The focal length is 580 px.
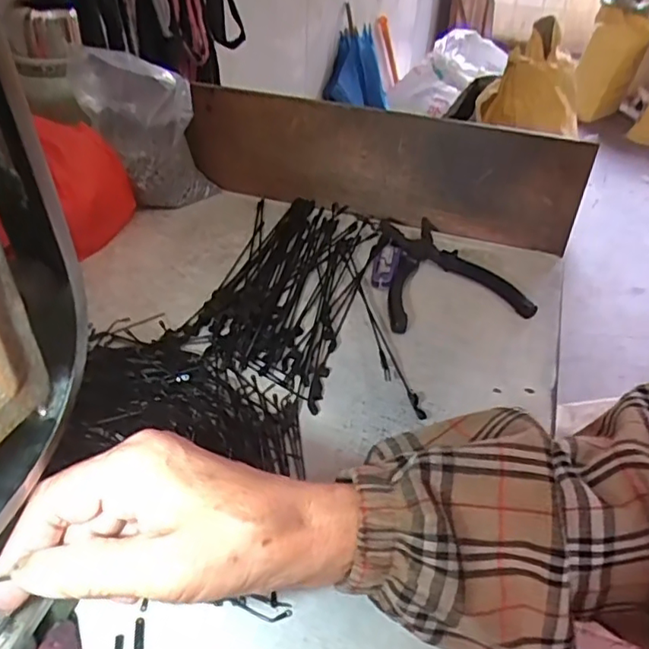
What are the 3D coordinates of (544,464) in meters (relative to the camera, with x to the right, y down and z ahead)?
(0.096, 0.061, 0.254)

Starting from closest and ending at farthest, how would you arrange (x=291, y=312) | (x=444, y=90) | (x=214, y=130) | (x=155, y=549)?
(x=155, y=549), (x=291, y=312), (x=214, y=130), (x=444, y=90)

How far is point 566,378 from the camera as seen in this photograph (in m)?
1.700

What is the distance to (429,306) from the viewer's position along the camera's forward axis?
512 mm

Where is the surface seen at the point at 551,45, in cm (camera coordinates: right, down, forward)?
(85.4, -105.1, 219.7)

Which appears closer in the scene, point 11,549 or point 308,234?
point 11,549

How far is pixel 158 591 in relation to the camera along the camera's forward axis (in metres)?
0.219

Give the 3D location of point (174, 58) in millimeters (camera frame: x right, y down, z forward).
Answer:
(-205, -363, 796)

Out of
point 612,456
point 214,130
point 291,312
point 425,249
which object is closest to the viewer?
point 612,456

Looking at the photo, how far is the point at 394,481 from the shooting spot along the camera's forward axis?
0.255 metres

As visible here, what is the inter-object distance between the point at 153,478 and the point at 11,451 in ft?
0.191

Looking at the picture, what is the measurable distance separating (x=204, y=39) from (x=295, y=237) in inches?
16.03

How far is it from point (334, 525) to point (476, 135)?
16.89 inches

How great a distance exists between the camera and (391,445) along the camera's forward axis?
0.302m

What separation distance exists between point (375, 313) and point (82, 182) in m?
0.288

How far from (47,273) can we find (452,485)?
0.612 ft

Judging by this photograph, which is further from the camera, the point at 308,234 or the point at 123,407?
the point at 308,234

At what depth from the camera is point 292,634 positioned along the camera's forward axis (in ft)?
0.926

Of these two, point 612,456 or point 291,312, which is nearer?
point 612,456

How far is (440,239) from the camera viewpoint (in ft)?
2.004

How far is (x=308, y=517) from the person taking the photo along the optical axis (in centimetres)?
23.9

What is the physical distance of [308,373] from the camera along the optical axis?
1.362 feet

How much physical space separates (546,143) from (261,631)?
47.7 cm
